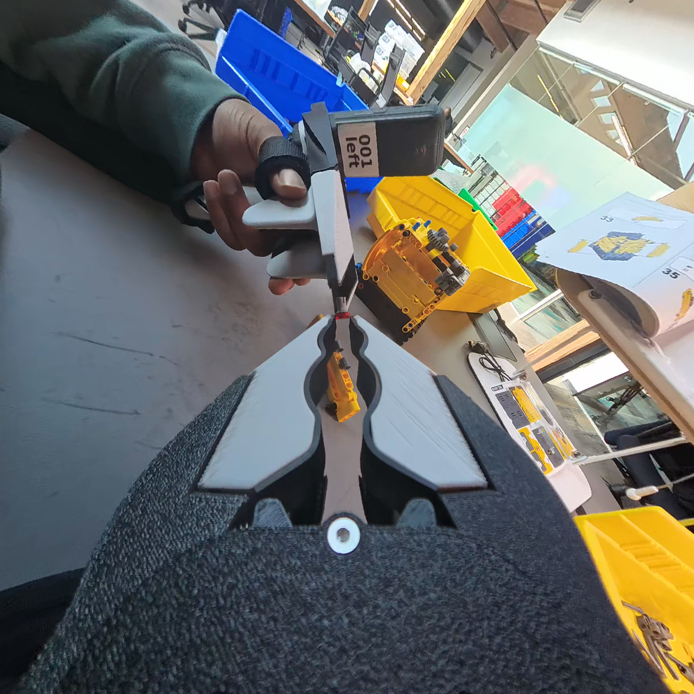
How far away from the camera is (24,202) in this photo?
0.178 meters

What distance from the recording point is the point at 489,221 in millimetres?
4748

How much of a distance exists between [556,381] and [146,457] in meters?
3.934

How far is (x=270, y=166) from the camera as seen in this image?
6.56 inches

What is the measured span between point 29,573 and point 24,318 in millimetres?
114

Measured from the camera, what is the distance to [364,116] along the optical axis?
216mm

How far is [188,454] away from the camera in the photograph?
0.229 ft

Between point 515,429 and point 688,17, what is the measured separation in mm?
5661

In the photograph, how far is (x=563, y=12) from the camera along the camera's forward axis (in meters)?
4.195

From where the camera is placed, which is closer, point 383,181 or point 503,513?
point 503,513

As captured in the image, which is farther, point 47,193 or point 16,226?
point 47,193

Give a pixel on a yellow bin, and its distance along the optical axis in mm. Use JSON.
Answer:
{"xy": [484, 255], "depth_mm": 612}

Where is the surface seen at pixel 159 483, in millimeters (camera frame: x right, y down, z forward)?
(-41, 30, 64)

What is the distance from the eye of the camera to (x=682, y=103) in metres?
3.068

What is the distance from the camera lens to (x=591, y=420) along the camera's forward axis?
10.327 feet

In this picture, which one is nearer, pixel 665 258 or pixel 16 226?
pixel 16 226

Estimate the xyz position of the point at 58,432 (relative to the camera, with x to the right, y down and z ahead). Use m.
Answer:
(-0.128, 0.038, 0.129)

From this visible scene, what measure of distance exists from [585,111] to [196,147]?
5.863m

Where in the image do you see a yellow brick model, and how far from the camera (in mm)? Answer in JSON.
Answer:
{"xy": [409, 270], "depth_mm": 300}
